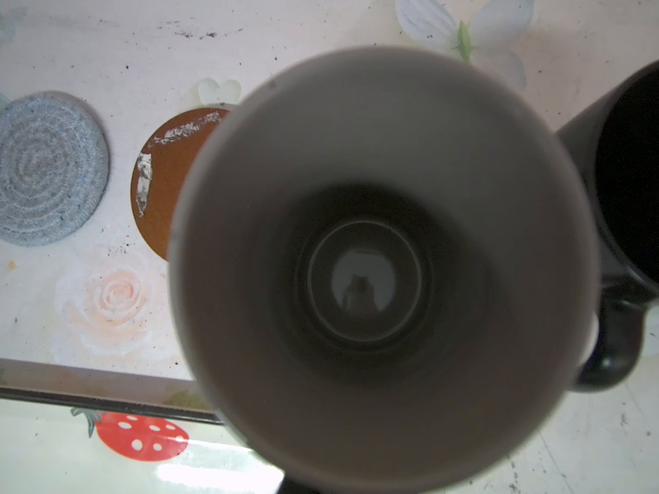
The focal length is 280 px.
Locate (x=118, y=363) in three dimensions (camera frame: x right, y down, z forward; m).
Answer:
(-0.152, 0.080, 0.206)

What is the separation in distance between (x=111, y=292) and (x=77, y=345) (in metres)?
0.04

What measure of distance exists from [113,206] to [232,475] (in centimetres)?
20.2

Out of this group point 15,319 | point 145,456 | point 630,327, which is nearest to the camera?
point 630,327

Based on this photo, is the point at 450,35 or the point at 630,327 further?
the point at 450,35

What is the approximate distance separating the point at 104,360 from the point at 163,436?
0.224 ft

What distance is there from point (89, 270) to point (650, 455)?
41.0 centimetres

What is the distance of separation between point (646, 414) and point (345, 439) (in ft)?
0.78

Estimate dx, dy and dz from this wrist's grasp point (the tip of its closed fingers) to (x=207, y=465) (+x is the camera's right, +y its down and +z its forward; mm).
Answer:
(-87, 85, 96)

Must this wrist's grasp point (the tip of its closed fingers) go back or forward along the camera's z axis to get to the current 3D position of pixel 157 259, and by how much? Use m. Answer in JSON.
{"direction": "forward", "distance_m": 0.120}

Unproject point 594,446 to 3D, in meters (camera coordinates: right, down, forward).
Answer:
(0.178, 0.124, 0.169)

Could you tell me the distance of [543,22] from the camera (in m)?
0.20

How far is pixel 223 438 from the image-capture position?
0.18 meters

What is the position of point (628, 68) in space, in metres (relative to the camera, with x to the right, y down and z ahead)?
(0.216, -0.120, 0.195)

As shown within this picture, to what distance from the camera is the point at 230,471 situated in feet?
0.61

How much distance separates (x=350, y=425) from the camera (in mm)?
76

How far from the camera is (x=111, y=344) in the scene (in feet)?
0.68

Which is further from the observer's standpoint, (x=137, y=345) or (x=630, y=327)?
(x=137, y=345)

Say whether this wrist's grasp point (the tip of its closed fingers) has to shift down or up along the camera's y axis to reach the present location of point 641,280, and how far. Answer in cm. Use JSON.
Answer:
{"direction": "up", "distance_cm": 4.5}

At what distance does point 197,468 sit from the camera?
188mm

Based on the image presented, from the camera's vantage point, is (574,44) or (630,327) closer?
(630,327)

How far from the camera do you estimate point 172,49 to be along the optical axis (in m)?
0.23

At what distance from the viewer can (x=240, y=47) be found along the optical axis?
0.738 ft

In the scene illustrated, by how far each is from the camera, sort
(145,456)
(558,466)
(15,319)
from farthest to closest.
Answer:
(15,319)
(145,456)
(558,466)

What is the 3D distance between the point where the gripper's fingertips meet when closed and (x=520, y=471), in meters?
0.17

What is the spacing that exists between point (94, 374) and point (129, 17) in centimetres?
25.8

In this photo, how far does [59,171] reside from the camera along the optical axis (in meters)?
0.22
